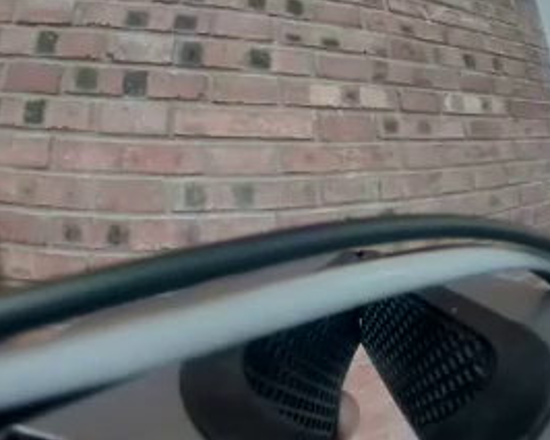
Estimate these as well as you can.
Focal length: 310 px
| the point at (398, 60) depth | 54.7 centimeters. |
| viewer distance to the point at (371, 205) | 56.3 centimeters. |
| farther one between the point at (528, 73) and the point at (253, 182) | The point at (528, 73). |
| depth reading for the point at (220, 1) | 47.4 centimeters. |
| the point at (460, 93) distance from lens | 58.2 centimeters. |
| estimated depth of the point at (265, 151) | 51.8 centimeters. |
